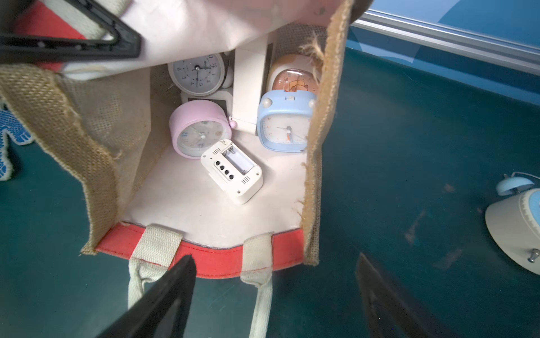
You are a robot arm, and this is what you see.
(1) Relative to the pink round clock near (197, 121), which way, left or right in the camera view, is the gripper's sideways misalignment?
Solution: Right.
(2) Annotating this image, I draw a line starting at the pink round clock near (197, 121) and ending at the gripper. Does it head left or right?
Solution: Right.
